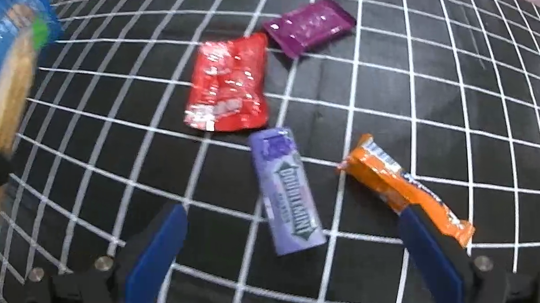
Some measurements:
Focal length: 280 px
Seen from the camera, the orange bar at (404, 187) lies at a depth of 15.3 centimetres.
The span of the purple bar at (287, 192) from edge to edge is 3.0 centimetres.
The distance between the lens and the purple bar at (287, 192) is 16.0 centimetres.
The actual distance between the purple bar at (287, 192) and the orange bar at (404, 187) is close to 7.0 centimetres.
